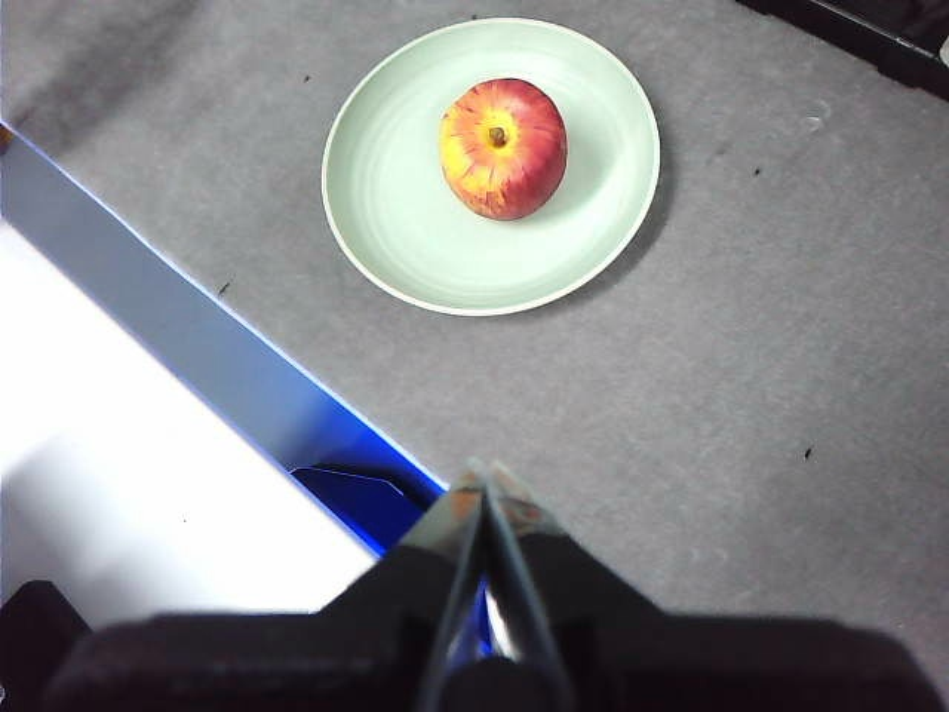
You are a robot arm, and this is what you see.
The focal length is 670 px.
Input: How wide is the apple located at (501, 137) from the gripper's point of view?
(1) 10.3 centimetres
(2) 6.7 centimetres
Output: (2) 6.7 centimetres
